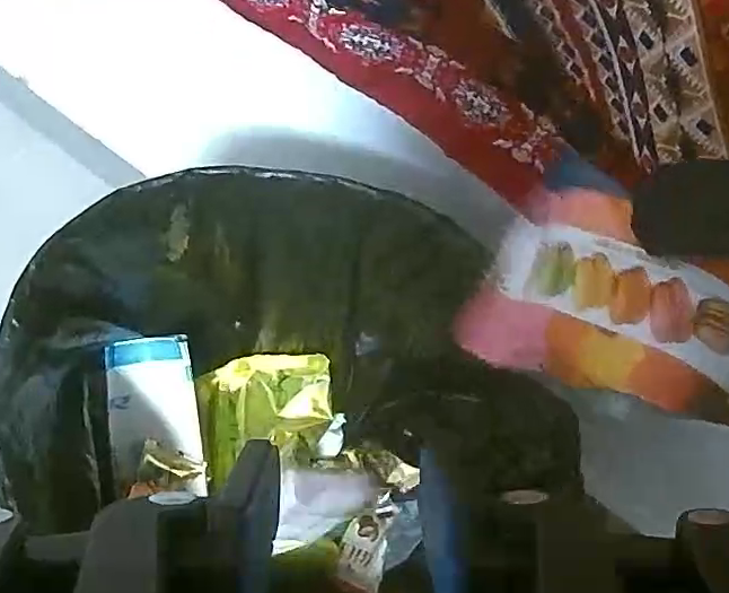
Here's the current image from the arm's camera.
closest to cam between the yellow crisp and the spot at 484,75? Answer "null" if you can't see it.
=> null
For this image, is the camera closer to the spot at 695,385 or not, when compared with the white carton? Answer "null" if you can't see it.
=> yes
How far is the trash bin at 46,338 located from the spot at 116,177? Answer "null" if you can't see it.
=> about 410 millimetres
